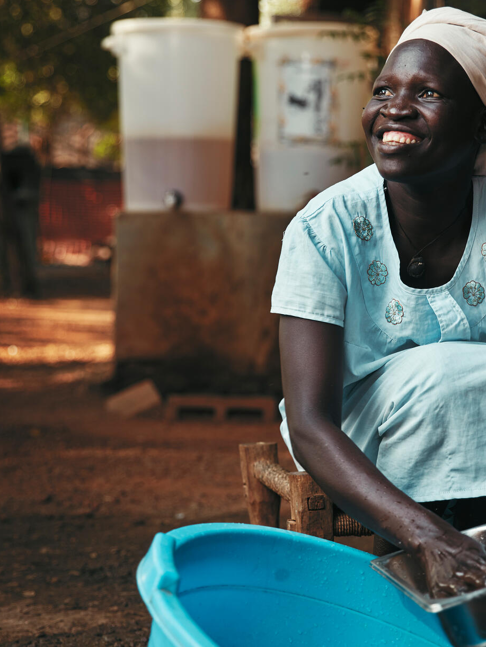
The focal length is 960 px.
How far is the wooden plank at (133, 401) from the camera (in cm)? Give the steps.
Edge pixels: (107, 411), (156, 388)
True size ≈ 30.4 cm
Size in the image = sqrt((156 - 107)^2 + (411 - 388)^2) = 54 px
Distance = focal length * true size / size in the image = 960 * 30.4 / 54 = 540.4 cm
